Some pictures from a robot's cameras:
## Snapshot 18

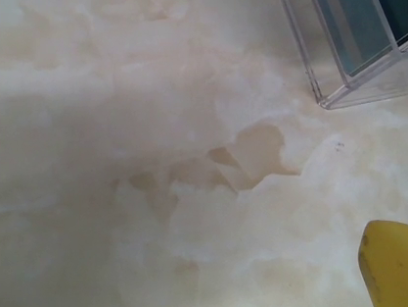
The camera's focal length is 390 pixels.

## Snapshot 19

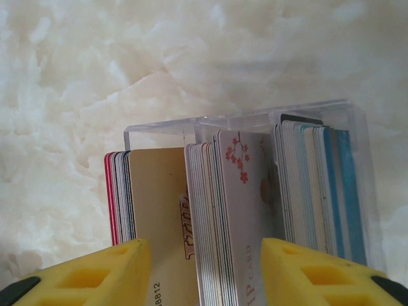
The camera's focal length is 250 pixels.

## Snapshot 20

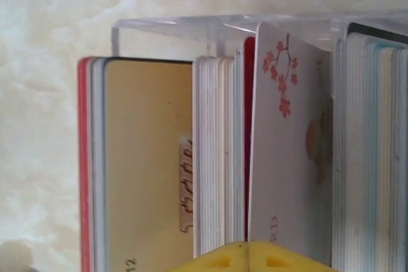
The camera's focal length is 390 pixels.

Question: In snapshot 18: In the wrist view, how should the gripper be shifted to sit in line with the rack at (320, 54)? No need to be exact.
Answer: right 8 cm; up 0 cm

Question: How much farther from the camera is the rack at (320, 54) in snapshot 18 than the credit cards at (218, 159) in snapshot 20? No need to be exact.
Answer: 10 cm

